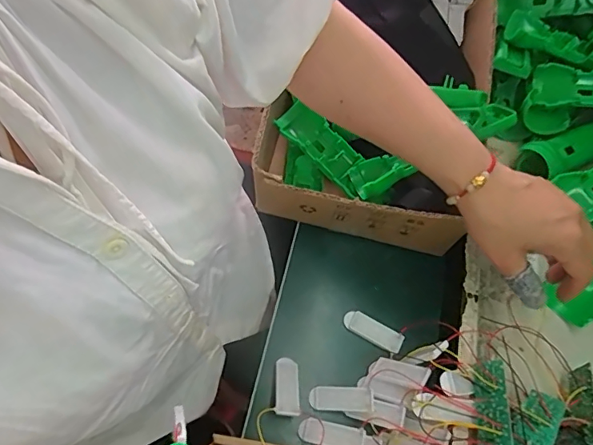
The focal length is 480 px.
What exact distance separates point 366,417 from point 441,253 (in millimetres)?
182

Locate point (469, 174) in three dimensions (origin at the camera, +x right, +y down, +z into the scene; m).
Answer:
(0.122, -0.034, 0.347)

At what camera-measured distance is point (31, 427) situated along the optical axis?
24.4 centimetres

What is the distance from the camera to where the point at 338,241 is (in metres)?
0.50

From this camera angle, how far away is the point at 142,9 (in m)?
0.22

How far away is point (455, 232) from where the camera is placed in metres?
0.46

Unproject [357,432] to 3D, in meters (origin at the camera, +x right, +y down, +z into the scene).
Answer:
(0.051, 0.177, 0.407)

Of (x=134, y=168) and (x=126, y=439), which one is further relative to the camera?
(x=126, y=439)

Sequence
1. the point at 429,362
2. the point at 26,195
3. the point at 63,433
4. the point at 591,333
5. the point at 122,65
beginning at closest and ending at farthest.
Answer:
the point at 26,195 → the point at 122,65 → the point at 63,433 → the point at 429,362 → the point at 591,333

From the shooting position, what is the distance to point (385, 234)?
18.72 inches

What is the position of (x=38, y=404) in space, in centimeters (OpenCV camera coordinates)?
(-13.3, 9.4, 23.9)

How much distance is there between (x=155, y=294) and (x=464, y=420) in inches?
10.46

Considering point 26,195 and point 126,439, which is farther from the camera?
point 126,439

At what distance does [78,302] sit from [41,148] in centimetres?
7.9

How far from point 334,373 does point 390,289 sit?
3.97 inches

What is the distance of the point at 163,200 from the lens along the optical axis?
26.2cm

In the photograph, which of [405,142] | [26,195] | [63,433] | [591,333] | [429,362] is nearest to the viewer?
[26,195]

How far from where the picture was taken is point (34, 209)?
0.663ft

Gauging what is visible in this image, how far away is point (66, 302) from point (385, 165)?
341 millimetres

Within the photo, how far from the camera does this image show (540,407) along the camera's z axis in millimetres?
390

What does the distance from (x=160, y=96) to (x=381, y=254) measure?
0.31 metres

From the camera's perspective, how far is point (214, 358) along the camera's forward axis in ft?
1.59

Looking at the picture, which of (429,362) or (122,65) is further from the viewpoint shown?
(429,362)
